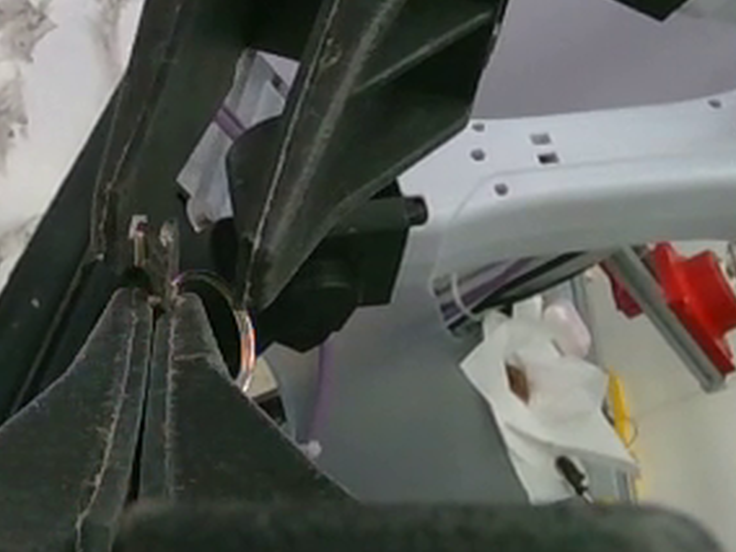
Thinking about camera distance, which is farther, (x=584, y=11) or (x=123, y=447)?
(x=584, y=11)

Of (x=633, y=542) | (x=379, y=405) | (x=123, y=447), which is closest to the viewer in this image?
(x=633, y=542)

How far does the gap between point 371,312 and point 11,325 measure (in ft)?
1.079

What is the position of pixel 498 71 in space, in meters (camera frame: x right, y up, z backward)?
(0.092, 0.147, -0.740)

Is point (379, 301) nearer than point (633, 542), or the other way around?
point (633, 542)

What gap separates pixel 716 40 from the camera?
720 mm

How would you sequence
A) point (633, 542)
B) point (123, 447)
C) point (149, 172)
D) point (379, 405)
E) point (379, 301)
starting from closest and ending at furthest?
point (633, 542) → point (123, 447) → point (149, 172) → point (379, 301) → point (379, 405)

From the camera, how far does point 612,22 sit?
71.2cm

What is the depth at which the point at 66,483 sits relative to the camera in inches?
3.15

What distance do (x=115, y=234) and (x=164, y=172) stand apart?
0.019m

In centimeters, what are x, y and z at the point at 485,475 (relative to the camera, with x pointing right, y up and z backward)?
(7.9, -13.9, -74.9)

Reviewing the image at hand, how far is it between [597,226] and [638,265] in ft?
3.186

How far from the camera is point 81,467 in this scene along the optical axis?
84mm

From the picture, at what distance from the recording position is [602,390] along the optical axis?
897 mm

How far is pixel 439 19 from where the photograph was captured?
0.190 metres

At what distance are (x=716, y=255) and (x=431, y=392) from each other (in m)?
0.861

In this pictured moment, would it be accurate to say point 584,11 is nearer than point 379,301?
No

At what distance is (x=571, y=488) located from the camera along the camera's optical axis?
33.89 inches

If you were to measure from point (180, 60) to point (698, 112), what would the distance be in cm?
35.1

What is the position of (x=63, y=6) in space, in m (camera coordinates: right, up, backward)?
(-0.178, 0.158, -0.568)

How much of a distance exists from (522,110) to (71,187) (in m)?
0.377

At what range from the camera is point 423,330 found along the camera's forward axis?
0.773 meters

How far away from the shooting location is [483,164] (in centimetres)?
43.3
